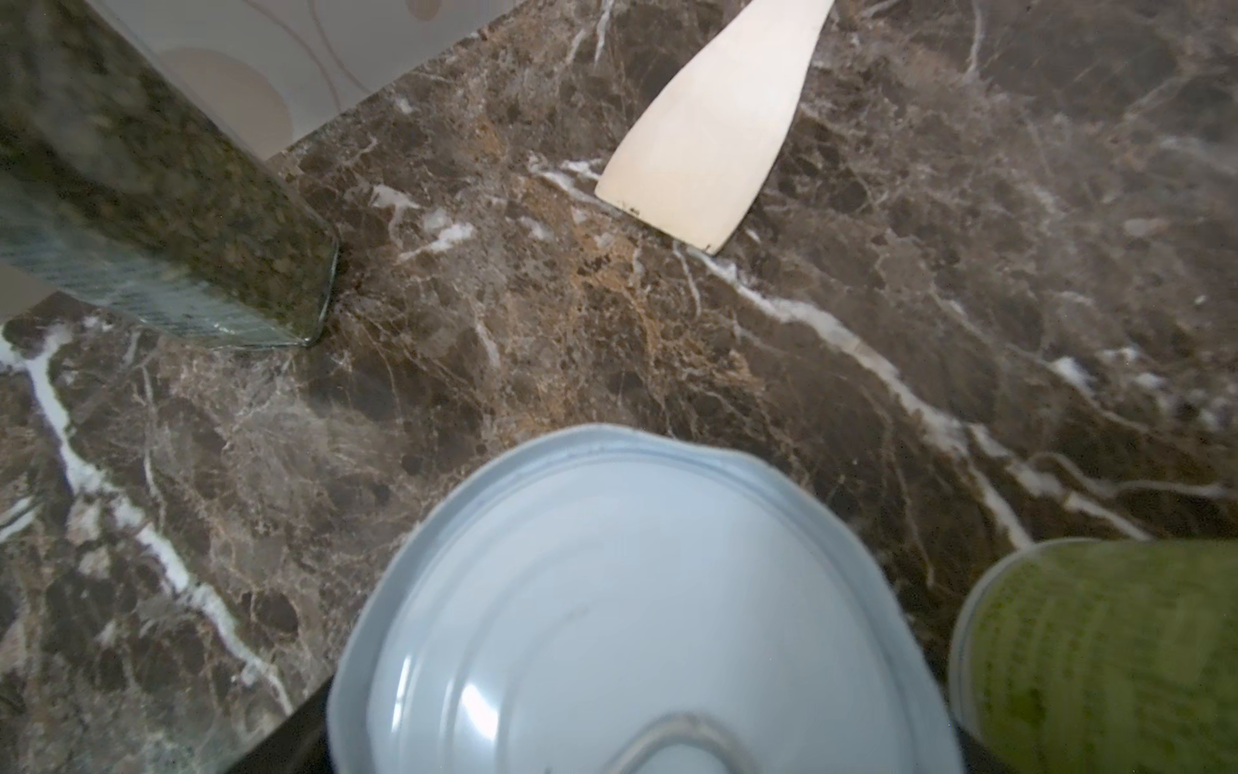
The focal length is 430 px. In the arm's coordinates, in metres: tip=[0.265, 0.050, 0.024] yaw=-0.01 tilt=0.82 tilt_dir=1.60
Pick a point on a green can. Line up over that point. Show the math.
Green can: pixel (1093, 646)
Going straight down, the gripper lands at: (613, 624)
Error right in the picture ≈ 0.082 m
Error up in the picture ≈ 0.002 m
Picture right, in the arm's axes = (cos(yaw), sin(yaw)) = (cos(-0.01), sin(-0.01)) = (1.000, -0.010)
Picture up, in the arm's axes = (-sin(yaw), cos(yaw)) = (0.010, 1.000)
Move = error right · picture right + error up · picture up = 0.082 · (1.000, -0.010) + 0.002 · (0.010, 1.000) = (0.082, 0.001) m
Target = tip + move = (0.265, 0.050) + (0.082, 0.001) = (0.347, 0.051) m
Distance to move = √(0.082² + 0.001²) = 0.082 m
Lined up already (within 0.02 m)? 0.082 ≥ 0.02, so no
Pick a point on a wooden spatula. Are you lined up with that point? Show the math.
Wooden spatula: pixel (690, 165)
Going straight down, the gripper lands at: (613, 624)
Error right in the picture ≈ 0.027 m
Error up in the picture ≈ 0.130 m
Picture right, in the arm's axes = (cos(yaw), sin(yaw)) = (cos(-0.01), sin(-0.01)) = (1.000, -0.010)
Picture up, in the arm's axes = (-sin(yaw), cos(yaw)) = (0.010, 1.000)
Move = error right · picture right + error up · picture up = 0.027 · (1.000, -0.010) + 0.130 · (0.010, 1.000) = (0.028, 0.130) m
Target = tip + move = (0.265, 0.050) + (0.028, 0.130) = (0.293, 0.180) m
Distance to move = √(0.028² + 0.130²) = 0.133 m
Lined up (within 0.02 m)? 0.133 ≥ 0.02, so no
